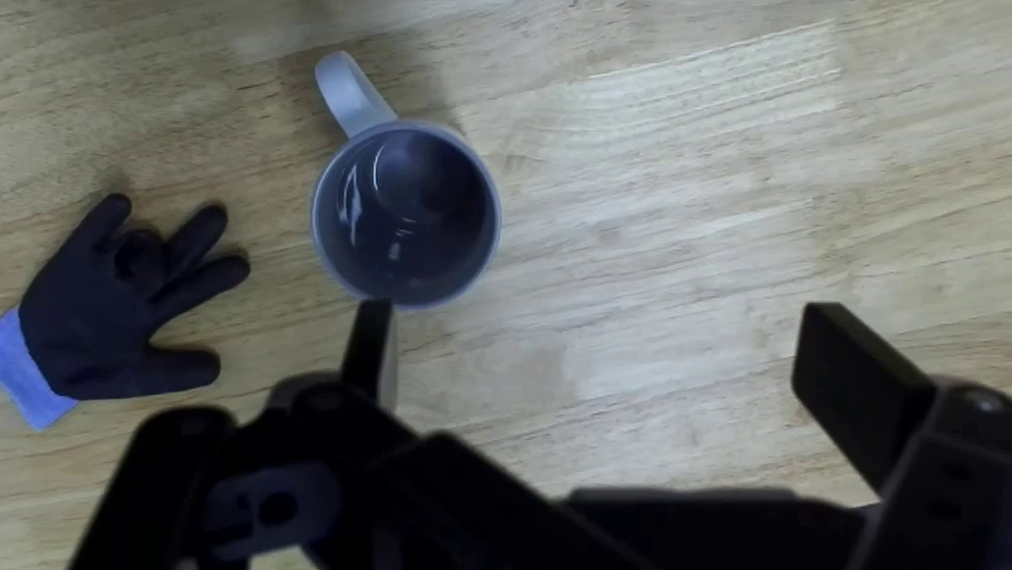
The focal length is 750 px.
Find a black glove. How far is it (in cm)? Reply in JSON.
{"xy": [85, 312], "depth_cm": 45.6}
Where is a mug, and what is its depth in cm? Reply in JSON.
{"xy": [406, 216], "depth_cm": 44.8}
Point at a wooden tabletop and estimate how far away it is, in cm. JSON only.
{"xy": [671, 154], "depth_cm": 44.9}
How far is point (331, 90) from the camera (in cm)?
33.8
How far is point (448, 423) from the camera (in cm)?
49.6
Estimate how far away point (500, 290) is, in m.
0.471
